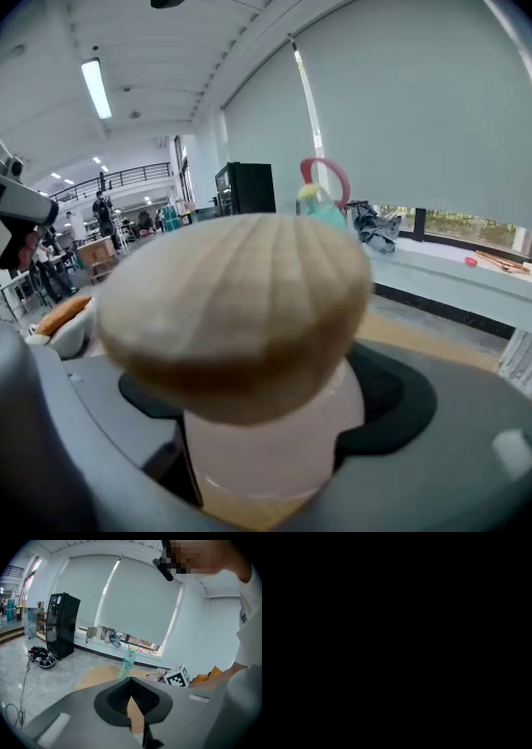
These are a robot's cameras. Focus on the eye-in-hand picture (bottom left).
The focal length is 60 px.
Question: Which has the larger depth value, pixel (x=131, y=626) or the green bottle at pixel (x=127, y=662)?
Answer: Pixel (x=131, y=626) is deeper.

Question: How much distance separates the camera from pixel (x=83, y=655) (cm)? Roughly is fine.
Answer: Close to 118 cm.

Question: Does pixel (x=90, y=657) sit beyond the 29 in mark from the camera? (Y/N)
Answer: Y.

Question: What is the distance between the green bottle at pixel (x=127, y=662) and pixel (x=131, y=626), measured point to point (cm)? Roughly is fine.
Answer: About 120 cm.

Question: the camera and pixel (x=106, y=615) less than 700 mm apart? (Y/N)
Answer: N.

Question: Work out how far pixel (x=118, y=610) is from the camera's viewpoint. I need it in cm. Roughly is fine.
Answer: About 134 cm from the camera.

